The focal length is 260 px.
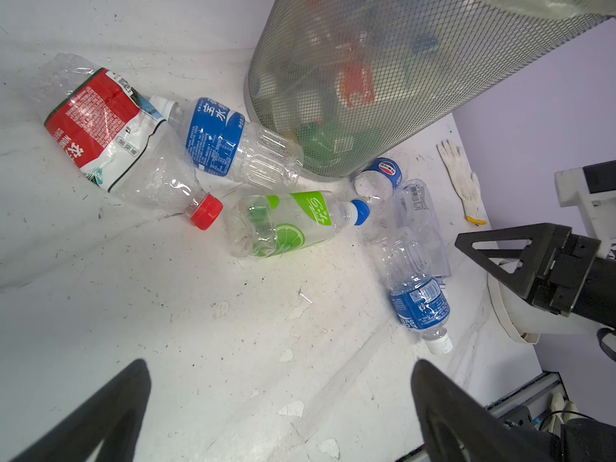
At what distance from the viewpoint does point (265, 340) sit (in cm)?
26.7

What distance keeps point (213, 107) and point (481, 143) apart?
0.806 metres

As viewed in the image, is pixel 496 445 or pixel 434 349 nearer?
pixel 496 445

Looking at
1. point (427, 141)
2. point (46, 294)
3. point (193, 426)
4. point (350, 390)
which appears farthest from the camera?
point (427, 141)

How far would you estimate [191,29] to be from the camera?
1.075 feet

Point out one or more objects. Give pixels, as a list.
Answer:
- green-labelled clear bottle (288,223)
- red-labelled clear bottle (108,136)

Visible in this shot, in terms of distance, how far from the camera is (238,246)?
27.4cm

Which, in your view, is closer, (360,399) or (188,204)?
(188,204)

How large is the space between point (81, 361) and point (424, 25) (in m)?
0.342

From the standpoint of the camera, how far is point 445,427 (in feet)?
0.278

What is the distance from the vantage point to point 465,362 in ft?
1.516

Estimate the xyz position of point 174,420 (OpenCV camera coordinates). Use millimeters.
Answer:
(-109, 144, 203)

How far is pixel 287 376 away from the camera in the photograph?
0.270m

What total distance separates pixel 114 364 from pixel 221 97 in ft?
0.966

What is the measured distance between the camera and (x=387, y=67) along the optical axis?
0.226 meters

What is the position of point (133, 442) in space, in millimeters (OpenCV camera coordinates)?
(-57, 64, 80)

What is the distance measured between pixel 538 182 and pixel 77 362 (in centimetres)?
91.2

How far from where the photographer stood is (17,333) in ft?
0.534
